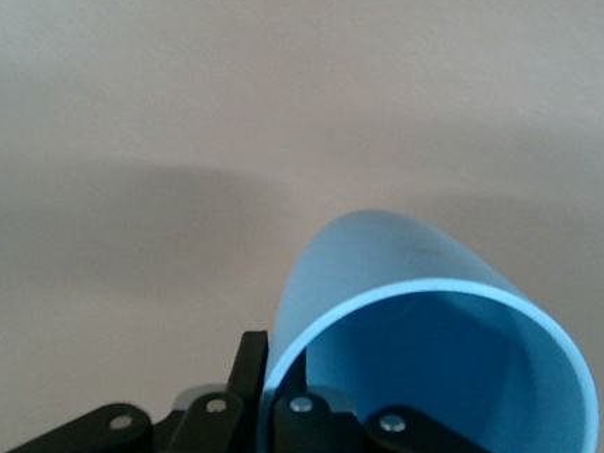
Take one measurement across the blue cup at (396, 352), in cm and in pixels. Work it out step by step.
Physical size ≈ 7.1 cm
Edge pixels: (272, 350), (583, 357)
Size in pixels = √((583 − 272)² + (357 − 350)²) = 311 px
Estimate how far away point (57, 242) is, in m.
0.321
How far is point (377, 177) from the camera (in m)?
0.327
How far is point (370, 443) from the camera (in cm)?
10.8
